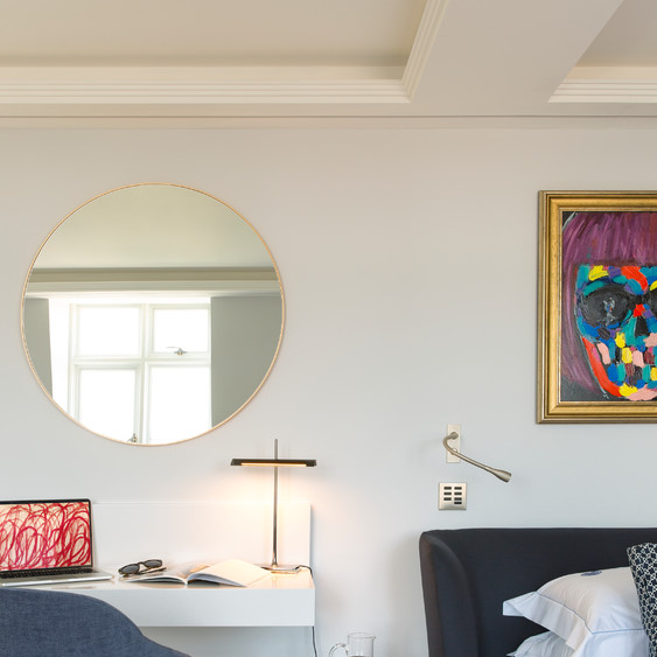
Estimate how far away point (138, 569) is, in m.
2.62
